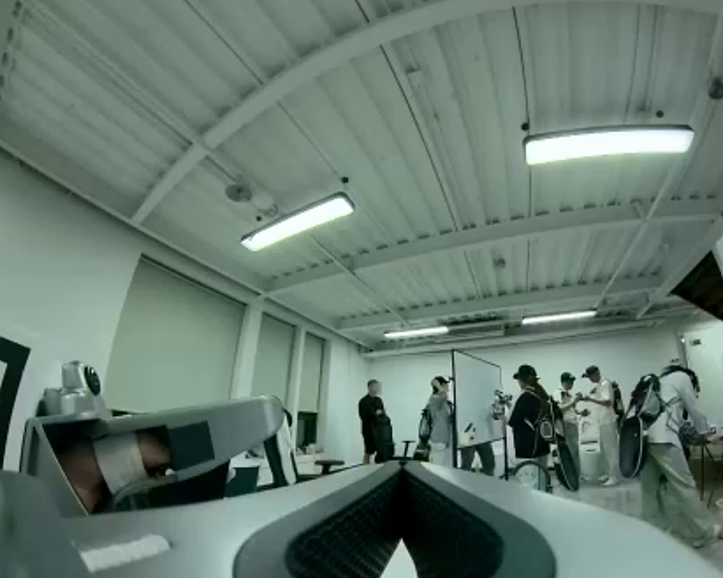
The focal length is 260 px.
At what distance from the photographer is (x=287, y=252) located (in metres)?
3.123

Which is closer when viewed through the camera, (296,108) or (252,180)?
(296,108)

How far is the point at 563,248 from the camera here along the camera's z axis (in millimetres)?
2497

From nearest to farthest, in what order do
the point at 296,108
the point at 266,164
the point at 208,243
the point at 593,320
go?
the point at 296,108 < the point at 266,164 < the point at 208,243 < the point at 593,320

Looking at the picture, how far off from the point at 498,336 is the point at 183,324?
4755mm

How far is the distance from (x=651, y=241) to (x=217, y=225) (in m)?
4.798

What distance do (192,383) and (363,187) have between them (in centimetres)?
294.0

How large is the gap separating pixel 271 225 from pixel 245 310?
1.954 metres

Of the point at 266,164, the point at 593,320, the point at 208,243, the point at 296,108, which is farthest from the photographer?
the point at 593,320

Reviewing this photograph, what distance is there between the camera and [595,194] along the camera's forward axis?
5.838 ft

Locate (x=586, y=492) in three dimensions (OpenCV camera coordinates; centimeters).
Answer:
(276.9, 250.5, 198.1)

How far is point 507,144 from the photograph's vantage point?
1.645 m

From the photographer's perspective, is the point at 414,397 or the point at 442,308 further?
the point at 414,397

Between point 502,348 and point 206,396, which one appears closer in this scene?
point 206,396

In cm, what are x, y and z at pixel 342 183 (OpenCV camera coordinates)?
(-16.8, -85.4, 216.2)

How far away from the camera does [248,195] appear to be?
189.1cm

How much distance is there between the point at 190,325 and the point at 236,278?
0.819 m

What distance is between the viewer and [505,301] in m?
3.566

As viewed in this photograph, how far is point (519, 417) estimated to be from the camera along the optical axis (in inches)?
76.81

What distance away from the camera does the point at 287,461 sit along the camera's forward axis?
5.236 feet

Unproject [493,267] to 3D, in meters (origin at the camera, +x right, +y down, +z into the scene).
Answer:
(1.606, -0.300, 3.048)

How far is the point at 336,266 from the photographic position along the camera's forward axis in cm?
316.6

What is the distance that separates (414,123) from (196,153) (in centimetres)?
146.3
